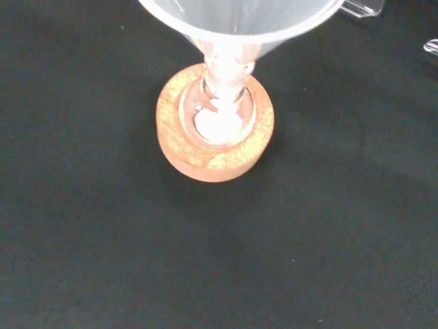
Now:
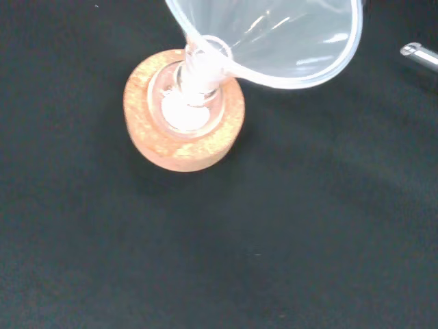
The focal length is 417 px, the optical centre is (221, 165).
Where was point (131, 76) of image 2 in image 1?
[162, 92]
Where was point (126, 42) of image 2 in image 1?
[152, 58]
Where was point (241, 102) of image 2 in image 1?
[270, 109]
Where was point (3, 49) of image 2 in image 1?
[35, 72]
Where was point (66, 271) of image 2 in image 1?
[110, 286]
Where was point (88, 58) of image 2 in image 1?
[117, 77]
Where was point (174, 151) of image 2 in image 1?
[208, 161]
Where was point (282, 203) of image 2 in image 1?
[316, 208]
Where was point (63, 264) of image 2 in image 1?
[107, 279]
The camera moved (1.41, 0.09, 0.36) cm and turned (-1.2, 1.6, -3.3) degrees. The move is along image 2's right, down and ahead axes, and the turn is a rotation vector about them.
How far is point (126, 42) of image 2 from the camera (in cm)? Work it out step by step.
Same point in image 1: (152, 58)
Lens distortion: small
With the camera's turn undone = (152, 58) rotated by (1.2, -1.6, 3.3) degrees = (146, 44)
Disparity in x = 146 - 126 = 20 px
Pixels from centre = 146 - 221 = -75 px
Depth = (focal length * move right - pixels from centre * move ahead) / disparity = (417 * 1.41 - (-75) * 0.36) / 20 = (587.97 - (-27)) / 20 = 614.97 / 20 = 30.7 cm
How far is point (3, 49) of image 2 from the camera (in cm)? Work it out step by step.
Same point in image 1: (35, 72)
Lens distortion: small
With the camera's turn undone = (35, 72) rotated by (1.2, -1.6, 3.3) degrees = (26, 50)
Disparity in x = 26 - 3 = 23 px
Pixels from centre = 26 - 221 = -195 px
Depth = (focal length * move right - pixels from centre * move ahead) / disparity = (417 * 1.41 - (-195) * 0.36) / 23 = (587.97 - (-70.2)) / 23 = 658.17 / 23 = 28.6 cm
